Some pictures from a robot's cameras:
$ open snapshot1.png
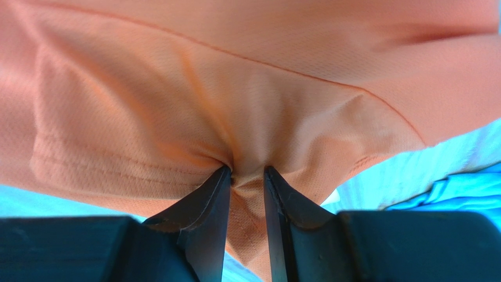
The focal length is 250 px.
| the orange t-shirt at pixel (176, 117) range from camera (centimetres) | 13 |
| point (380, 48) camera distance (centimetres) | 13 |
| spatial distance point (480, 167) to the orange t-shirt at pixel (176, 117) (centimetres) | 31 |
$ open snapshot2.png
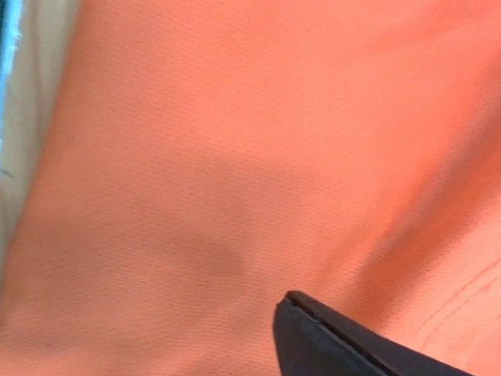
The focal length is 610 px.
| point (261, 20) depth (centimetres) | 16 |
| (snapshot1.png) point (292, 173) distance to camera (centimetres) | 16 |
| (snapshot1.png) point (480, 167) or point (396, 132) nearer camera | point (396, 132) |
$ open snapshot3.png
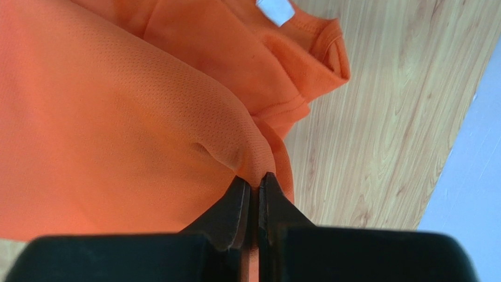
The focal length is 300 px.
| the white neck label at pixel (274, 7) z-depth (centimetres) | 21 |
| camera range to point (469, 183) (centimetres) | 43 |
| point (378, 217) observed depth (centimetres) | 44 |
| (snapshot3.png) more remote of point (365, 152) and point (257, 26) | point (365, 152) |
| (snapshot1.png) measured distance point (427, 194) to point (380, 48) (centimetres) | 21 |
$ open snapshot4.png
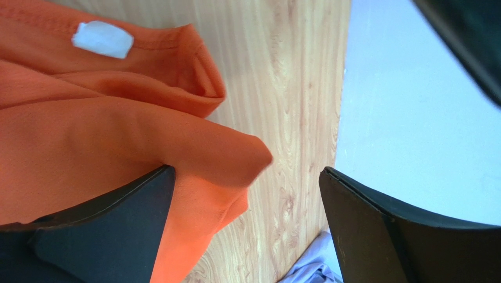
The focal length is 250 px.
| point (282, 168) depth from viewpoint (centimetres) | 35 |
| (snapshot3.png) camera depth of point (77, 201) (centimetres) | 22 |
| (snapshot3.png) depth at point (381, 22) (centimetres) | 27 |
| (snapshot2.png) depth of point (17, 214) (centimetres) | 15 |
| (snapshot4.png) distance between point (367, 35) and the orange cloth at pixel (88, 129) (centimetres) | 36 |
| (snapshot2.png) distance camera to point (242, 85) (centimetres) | 17 |
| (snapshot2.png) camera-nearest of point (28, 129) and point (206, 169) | point (28, 129) |
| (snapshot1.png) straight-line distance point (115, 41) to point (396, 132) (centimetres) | 16 |
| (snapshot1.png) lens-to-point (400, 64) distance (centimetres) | 13 |
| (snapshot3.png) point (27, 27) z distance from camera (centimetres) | 16 |
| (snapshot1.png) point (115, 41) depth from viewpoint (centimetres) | 11 |
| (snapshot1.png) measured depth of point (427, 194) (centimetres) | 26 |
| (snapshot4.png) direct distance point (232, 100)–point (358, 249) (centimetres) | 17 |
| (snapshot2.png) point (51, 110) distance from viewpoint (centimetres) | 15 |
